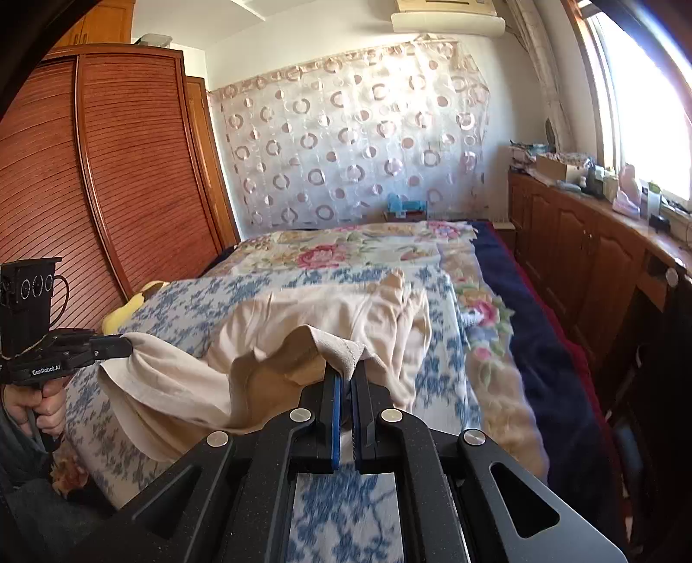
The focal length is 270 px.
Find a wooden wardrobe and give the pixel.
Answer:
[108, 173]

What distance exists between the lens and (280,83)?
163.8cm

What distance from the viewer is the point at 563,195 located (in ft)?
3.288

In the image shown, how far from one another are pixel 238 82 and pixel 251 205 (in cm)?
120.9

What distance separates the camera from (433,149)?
1770 mm

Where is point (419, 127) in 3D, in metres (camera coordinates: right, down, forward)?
(0.569, -1.275, 1.701)

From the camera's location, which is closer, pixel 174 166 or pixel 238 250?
pixel 174 166

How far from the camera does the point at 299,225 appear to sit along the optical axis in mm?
2316

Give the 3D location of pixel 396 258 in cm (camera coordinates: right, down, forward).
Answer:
(22.5, -15.8, 114.8)

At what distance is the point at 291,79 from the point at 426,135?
3.858 ft

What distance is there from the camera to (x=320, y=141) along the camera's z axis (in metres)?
1.888

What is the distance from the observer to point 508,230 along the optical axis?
1.784m

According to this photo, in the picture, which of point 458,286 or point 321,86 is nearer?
point 458,286

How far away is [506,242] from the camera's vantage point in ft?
6.022

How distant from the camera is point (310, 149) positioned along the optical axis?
6.328ft

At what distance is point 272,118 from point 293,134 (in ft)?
0.814

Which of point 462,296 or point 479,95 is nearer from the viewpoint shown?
point 462,296

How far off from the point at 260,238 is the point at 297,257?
480mm
